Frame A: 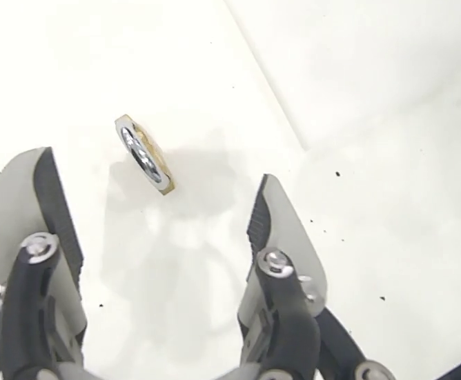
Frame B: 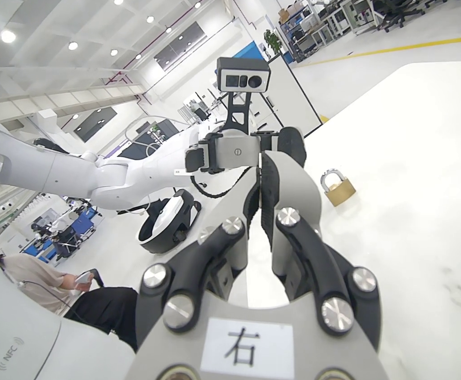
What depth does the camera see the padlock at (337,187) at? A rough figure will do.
33 centimeters
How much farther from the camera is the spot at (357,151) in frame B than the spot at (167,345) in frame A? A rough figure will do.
19 centimeters
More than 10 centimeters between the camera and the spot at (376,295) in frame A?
yes
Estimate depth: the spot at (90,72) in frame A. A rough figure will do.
18 centimeters
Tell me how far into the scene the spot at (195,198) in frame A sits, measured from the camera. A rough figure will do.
19 centimeters
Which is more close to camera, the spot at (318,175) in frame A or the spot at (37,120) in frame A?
the spot at (37,120) in frame A
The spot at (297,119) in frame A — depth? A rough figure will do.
20 centimeters
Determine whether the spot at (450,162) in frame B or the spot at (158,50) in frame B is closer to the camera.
the spot at (450,162) in frame B
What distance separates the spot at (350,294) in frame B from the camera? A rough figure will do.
7 centimeters
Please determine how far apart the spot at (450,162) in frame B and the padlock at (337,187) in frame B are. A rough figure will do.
15 centimeters
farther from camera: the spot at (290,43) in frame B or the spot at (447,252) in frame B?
the spot at (290,43) in frame B
